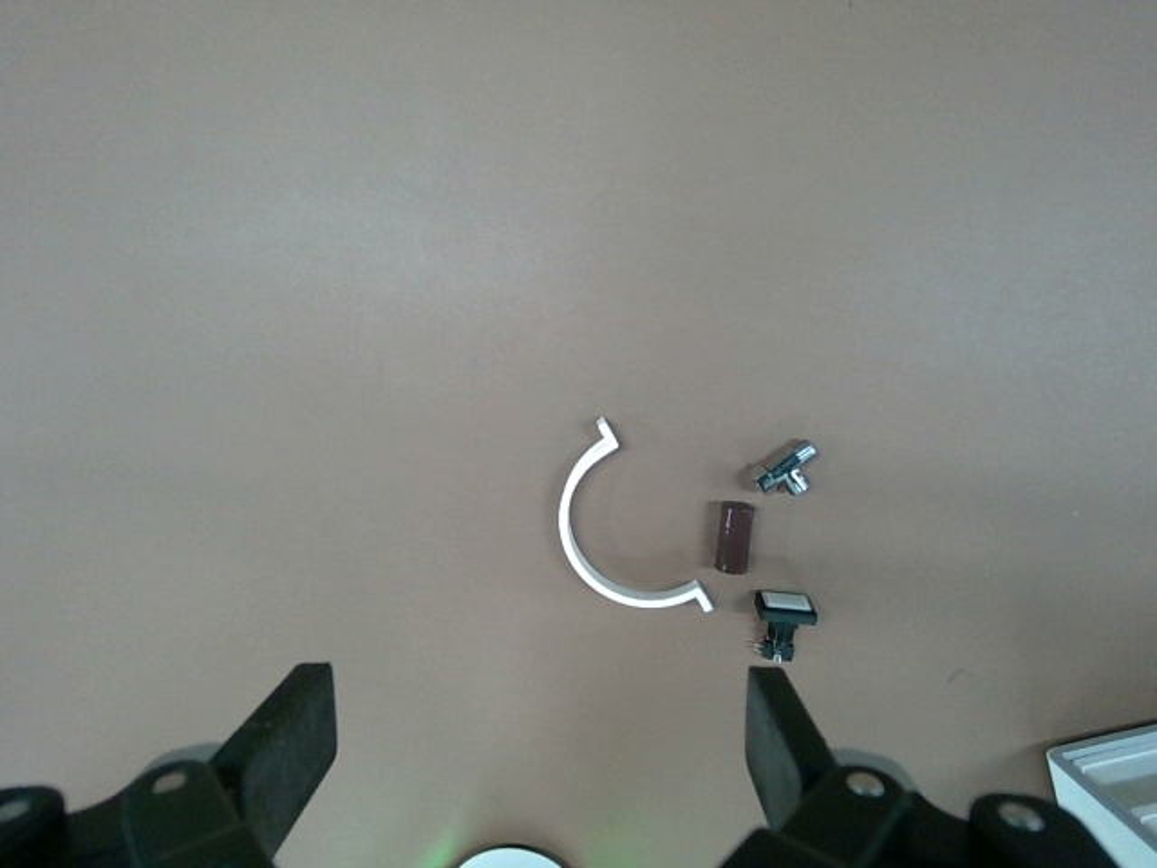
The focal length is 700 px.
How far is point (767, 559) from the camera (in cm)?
64.9
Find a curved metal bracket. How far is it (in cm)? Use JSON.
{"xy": [689, 592], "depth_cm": 63.3}
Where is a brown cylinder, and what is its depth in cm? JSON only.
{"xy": [736, 516], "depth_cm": 62.0}
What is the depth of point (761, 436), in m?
0.63
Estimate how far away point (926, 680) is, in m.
0.66
